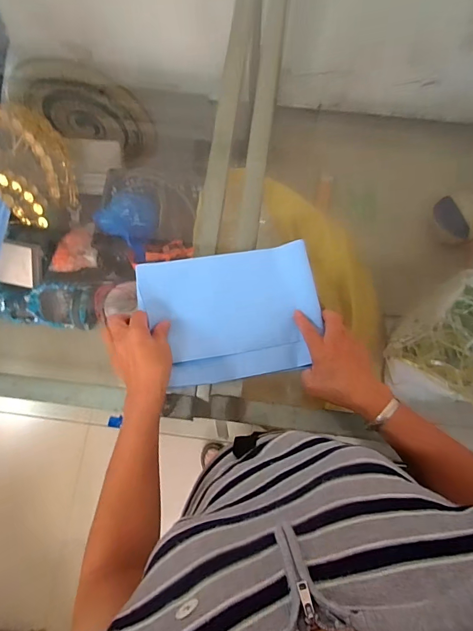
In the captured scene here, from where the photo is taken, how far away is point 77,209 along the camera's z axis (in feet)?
5.246

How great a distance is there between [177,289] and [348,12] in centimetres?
145.3

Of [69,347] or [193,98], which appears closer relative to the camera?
[69,347]

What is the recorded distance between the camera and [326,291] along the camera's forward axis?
83.7 centimetres

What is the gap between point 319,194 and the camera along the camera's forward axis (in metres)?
1.785

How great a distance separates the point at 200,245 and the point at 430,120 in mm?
1629

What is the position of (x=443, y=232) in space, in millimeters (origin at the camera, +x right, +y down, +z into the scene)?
(879, -350, 1660)

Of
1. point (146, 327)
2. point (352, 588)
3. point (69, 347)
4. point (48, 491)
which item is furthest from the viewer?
point (48, 491)

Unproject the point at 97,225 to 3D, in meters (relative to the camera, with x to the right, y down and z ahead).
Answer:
(-0.505, -0.326, 1.419)

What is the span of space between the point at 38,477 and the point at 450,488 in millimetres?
1912

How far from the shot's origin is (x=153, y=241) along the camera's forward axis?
1491mm

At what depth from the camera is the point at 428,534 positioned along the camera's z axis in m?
0.278

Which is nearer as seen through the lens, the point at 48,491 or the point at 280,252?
the point at 280,252

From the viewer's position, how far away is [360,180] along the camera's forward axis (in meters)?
1.918

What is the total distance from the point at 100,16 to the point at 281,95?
0.812 meters

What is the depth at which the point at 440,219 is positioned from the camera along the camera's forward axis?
64.76 inches

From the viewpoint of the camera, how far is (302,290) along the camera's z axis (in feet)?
2.137

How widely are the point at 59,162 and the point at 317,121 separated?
1215 mm

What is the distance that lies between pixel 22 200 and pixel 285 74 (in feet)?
3.826

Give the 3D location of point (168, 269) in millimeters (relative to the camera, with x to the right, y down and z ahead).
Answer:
(-113, -76, 650)

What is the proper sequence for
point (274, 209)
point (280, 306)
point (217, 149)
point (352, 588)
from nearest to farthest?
point (352, 588) → point (280, 306) → point (217, 149) → point (274, 209)

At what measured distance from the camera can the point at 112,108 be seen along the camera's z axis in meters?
2.005

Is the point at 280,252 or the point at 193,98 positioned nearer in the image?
the point at 280,252
